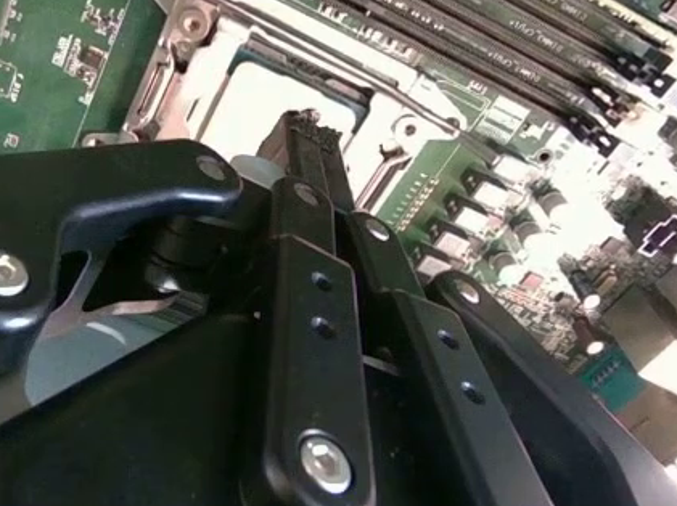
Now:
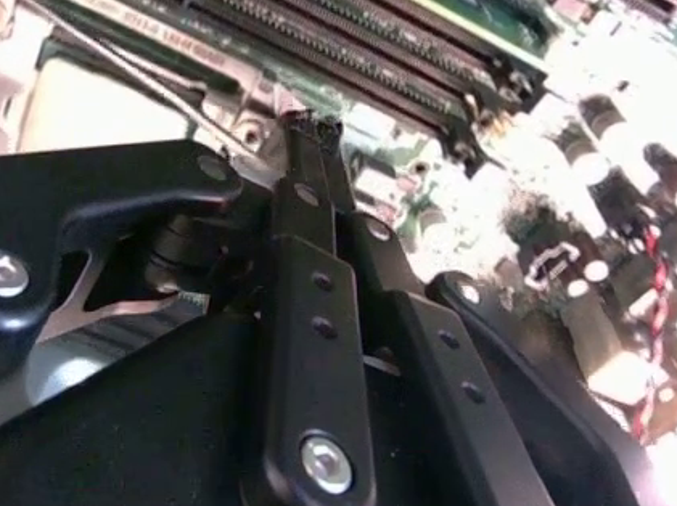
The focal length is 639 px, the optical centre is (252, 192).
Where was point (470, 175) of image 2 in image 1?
[605, 153]
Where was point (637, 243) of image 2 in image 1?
out of view
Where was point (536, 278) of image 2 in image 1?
[647, 249]
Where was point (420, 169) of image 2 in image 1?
[544, 157]
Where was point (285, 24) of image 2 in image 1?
[443, 31]
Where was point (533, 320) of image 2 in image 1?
[634, 292]
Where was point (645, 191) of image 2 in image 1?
out of view
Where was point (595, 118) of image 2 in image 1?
out of view
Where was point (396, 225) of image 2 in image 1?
[519, 209]
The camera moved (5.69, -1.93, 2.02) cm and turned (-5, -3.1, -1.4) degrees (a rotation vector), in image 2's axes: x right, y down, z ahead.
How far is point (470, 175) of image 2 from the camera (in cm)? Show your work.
In image 1: (605, 153)
Lens distortion: small
With the camera's turn undone = (605, 153) rotated by (5, 3.1, 1.4) degrees = (657, 104)
Disparity in x = 657 - 470 = 187 px
Pixels from centre = 657 - 252 = 405 px
Depth = (focal length · move right - pixels from centre · move ahead) / disparity = (639 · 5.69 - 405 · 2.02) / 187 = (3635.91 - 818.1) / 187 = 2817.81 / 187 = 15.1 cm
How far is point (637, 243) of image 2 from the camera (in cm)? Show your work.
In image 1: out of view, so can't triangulate
Depth by eye ≈ 15.4 cm
